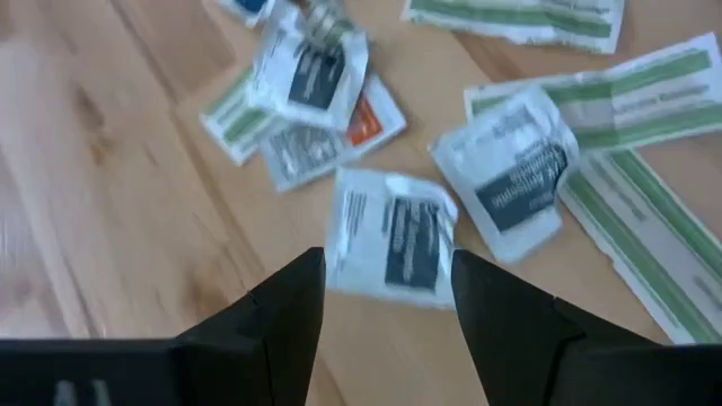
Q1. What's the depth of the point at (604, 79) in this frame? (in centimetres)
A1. 14.3 cm.

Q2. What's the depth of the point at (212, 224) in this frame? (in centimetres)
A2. 16.3 cm.

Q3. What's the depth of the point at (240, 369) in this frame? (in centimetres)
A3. 4.5 cm.

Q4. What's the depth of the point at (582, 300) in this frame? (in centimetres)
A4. 13.2 cm.

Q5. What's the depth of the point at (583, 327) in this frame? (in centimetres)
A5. 6.2 cm.

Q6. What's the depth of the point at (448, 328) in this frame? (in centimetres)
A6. 13.8 cm.

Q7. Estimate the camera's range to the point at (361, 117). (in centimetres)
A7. 16.0 cm.

